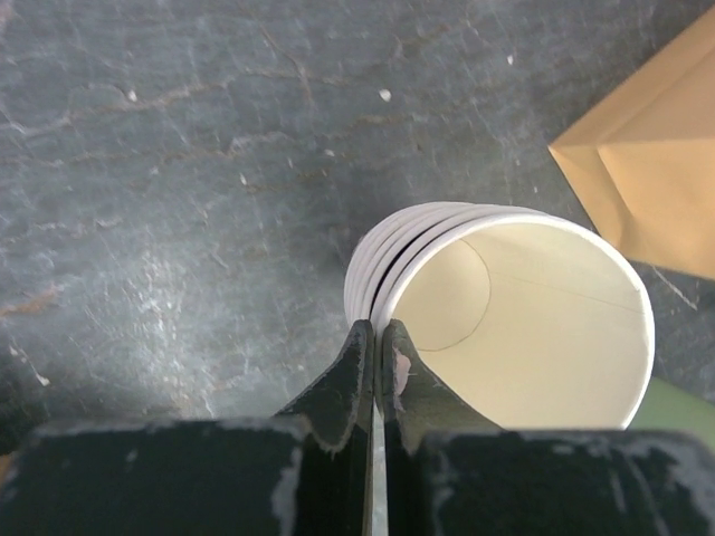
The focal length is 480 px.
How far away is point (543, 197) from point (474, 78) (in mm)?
105

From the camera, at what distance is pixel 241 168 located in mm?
317

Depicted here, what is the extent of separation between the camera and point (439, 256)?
22.3 centimetres

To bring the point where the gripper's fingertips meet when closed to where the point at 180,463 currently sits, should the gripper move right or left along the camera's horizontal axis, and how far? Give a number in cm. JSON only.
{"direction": "left", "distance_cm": 1.9}

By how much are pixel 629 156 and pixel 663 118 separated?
0.090 ft

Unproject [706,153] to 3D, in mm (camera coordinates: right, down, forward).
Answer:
(181, -60, 239)

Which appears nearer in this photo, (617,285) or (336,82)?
(617,285)

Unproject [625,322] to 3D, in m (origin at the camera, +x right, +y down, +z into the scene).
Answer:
(0.087, 0.018, 0.152)

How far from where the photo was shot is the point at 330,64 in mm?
317

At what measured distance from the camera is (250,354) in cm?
34.1

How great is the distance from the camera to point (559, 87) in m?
0.35

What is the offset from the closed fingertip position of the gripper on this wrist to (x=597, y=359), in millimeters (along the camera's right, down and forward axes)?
(76, 12, 13)

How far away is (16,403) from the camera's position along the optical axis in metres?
0.31

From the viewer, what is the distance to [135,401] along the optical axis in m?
0.33

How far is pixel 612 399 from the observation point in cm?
15.2

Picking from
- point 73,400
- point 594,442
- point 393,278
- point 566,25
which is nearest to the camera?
point 594,442

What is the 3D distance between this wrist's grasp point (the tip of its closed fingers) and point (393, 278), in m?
0.02

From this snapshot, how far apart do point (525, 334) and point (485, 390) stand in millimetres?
28

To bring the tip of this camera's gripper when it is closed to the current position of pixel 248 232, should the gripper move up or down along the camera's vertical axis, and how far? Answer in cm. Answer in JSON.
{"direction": "up", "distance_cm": 4.2}

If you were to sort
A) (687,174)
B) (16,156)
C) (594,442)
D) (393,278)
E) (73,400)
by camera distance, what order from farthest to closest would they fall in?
(73,400)
(16,156)
(687,174)
(393,278)
(594,442)

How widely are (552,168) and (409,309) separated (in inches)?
8.33

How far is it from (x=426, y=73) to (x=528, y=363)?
22.6cm

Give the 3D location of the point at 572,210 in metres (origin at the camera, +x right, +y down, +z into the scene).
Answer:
(0.172, -0.046, 0.375)

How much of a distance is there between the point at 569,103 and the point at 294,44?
20.8 cm

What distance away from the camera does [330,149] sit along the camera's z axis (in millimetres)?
327

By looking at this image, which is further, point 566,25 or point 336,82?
point 566,25

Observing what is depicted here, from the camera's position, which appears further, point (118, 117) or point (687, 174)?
point (118, 117)
